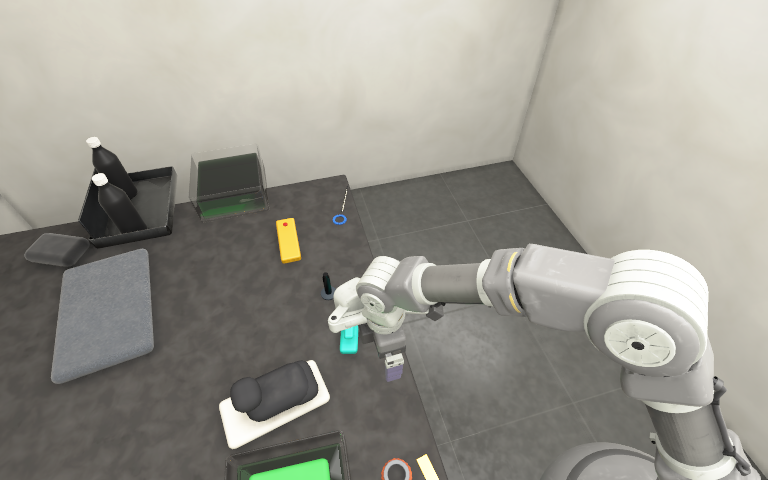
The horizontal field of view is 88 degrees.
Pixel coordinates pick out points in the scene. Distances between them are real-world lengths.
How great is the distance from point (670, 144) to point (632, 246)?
0.55 metres

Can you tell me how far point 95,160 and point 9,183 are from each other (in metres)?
1.14

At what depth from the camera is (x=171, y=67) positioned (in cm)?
192.4

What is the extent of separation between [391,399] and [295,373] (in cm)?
26.8

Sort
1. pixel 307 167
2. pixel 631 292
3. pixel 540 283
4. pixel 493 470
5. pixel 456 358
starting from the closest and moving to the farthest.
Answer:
1. pixel 631 292
2. pixel 540 283
3. pixel 493 470
4. pixel 456 358
5. pixel 307 167

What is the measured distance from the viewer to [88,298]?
1.25 m

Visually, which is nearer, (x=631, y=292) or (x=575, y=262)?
(x=631, y=292)

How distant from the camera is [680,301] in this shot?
13.68 inches

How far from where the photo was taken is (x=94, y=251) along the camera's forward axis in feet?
4.69

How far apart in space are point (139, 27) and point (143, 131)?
0.53m

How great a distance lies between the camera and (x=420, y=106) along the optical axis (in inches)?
96.70

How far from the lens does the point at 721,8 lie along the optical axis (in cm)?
143.5

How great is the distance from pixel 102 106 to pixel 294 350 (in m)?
1.68

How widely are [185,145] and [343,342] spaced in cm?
166.5

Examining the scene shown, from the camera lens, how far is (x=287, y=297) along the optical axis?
129.9 centimetres

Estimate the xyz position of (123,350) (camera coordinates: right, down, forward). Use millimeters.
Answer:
(-736, 312, 1135)

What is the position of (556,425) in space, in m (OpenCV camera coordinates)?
(0.756, 0.812, 1.758)

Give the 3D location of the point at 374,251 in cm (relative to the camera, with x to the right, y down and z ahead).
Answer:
(-5.7, 6.9, 241.9)

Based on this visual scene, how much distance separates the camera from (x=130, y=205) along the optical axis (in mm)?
1390

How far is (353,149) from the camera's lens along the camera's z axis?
2553mm

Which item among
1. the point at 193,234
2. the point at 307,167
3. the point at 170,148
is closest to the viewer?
the point at 193,234

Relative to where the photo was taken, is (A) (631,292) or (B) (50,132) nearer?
(A) (631,292)

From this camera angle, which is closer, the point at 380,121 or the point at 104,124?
the point at 104,124
